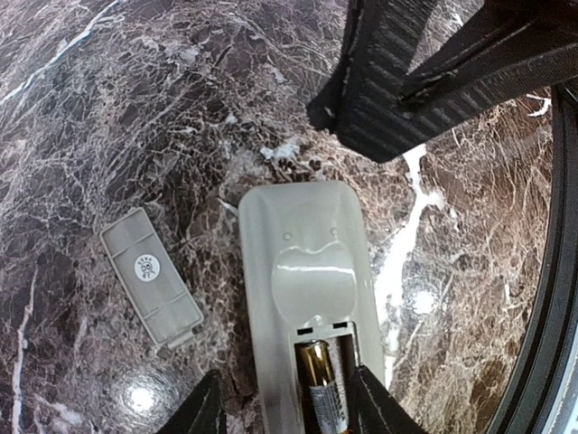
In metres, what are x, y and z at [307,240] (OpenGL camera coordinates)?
(0.009, -0.008, -0.108)

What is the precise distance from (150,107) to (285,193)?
8.7 centimetres

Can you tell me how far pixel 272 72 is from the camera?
0.153 metres

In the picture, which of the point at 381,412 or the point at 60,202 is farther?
the point at 60,202

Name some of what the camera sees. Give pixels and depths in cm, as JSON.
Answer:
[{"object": "remote control", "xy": [307, 271], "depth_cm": 10.6}, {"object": "grey cover", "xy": [151, 289], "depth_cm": 11.6}]

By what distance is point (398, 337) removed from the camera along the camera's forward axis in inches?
4.90

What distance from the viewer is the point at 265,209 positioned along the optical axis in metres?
0.113

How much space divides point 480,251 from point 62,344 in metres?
0.209

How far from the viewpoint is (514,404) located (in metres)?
0.120

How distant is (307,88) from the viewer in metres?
0.152

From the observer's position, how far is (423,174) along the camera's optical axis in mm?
147

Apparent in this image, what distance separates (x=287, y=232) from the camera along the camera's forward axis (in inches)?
4.27

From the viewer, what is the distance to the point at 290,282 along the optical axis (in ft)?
0.344

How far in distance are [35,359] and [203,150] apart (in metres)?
0.130

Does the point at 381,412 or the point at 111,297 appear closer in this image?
the point at 381,412

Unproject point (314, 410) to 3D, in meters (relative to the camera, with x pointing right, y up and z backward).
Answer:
(0.012, -0.069, -0.096)

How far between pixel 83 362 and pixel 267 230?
3.96 inches

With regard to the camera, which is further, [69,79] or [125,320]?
[69,79]
